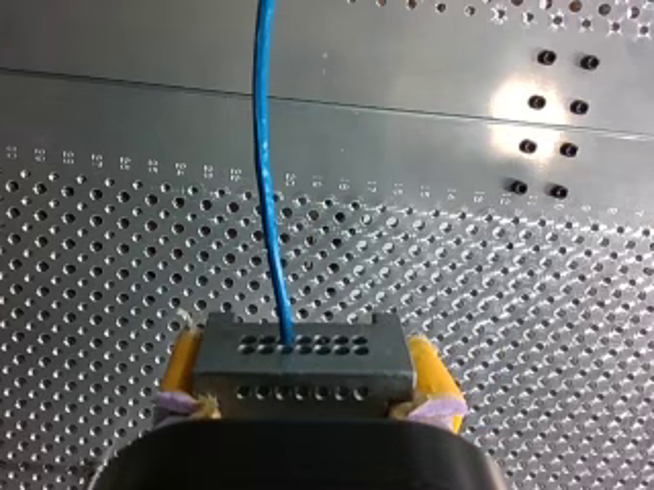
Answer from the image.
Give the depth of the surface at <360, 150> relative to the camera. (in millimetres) Roughly 446 mm.
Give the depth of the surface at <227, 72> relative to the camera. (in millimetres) Roughly 426 mm.
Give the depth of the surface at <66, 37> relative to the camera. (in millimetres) Roughly 413 mm.
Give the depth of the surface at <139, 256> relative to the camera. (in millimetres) Roughly 459 mm.
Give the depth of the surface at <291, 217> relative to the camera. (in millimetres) Roughly 458 mm.
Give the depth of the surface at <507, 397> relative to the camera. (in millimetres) Roughly 510 mm.
